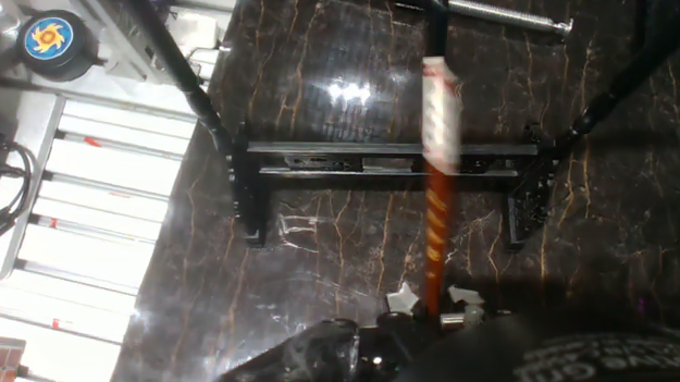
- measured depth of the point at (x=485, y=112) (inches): 20
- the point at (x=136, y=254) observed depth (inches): 19
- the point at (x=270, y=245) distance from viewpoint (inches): 18
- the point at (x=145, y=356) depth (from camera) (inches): 17
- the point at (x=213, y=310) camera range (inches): 18
